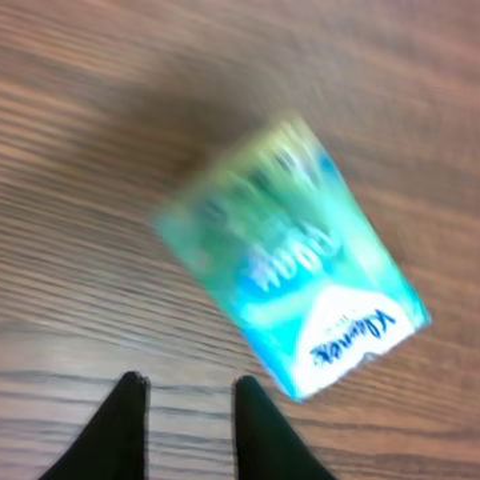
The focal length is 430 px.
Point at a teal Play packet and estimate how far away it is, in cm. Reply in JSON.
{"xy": [266, 228], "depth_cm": 11.3}
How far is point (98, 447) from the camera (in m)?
0.063
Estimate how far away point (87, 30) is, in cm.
13.3
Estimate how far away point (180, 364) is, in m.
0.160
